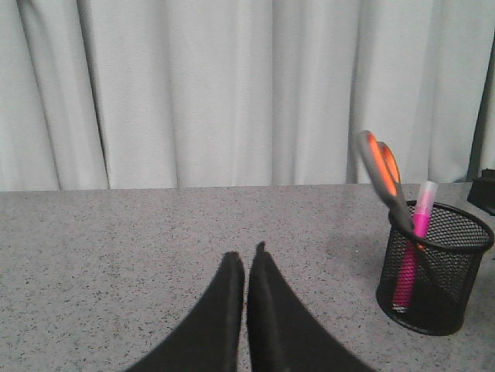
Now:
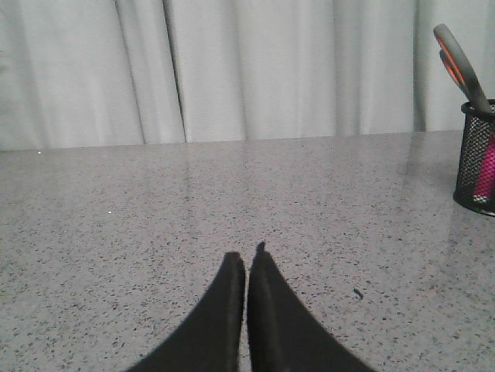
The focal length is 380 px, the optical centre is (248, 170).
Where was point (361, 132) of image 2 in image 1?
[296, 182]
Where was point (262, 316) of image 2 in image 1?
on the gripper
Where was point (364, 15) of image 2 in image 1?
[304, 68]
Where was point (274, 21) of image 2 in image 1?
[210, 66]
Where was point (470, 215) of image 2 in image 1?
[393, 327]
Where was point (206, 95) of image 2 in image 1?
[132, 141]
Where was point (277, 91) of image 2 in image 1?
[211, 137]
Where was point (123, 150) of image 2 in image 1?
[33, 199]
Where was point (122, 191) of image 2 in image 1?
[23, 278]
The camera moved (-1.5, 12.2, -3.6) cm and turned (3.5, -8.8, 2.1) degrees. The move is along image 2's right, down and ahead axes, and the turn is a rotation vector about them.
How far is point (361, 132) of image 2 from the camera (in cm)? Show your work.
Same point in image 1: (296, 182)
Lens distortion: small
Corrected for the turn = (296, 182) rotated by (-3.5, 8.8, -2.1) degrees = (358, 203)
Disparity in y = 203 − 132 = 71 px
Pixels from centre = 203 − 170 = 33 px
Depth = (focal length × move down − pixels from centre × move ahead) ÷ disparity = (380 × 12.2 − 33 × (-3.6)) ÷ 71 = (4636 − (-118.8)) ÷ 71 = 4754.8 ÷ 71 = 67.0 cm
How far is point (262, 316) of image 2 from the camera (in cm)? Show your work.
Same point in image 1: it moves with the camera, so can't triangulate
Estimated depth ≈ 7.9 cm
